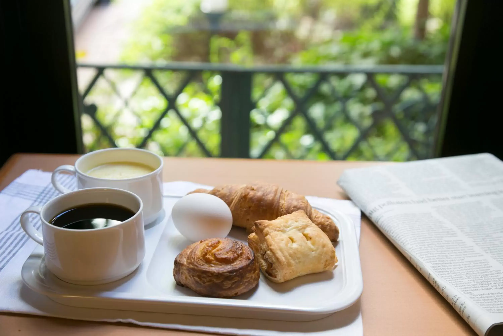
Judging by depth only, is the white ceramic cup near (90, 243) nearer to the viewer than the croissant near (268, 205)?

Yes

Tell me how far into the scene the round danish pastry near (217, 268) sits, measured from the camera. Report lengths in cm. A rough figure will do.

58

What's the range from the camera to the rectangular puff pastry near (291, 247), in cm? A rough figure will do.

62

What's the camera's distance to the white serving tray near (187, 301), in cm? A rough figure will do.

57

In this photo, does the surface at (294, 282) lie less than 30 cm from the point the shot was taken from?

No

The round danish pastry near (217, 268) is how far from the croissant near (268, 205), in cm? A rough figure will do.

13

